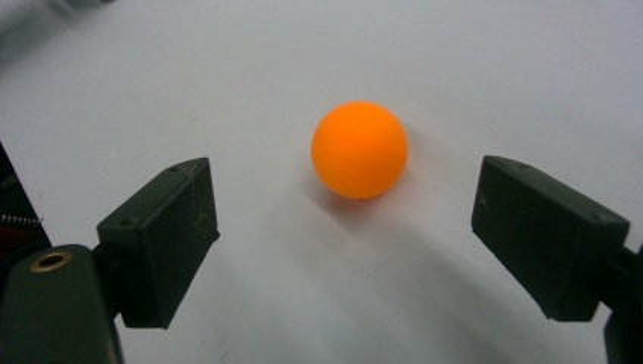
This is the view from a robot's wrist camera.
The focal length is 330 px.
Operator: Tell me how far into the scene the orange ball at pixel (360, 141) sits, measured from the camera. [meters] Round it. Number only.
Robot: 0.12
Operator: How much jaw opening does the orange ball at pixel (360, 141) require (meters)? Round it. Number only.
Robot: 0.04
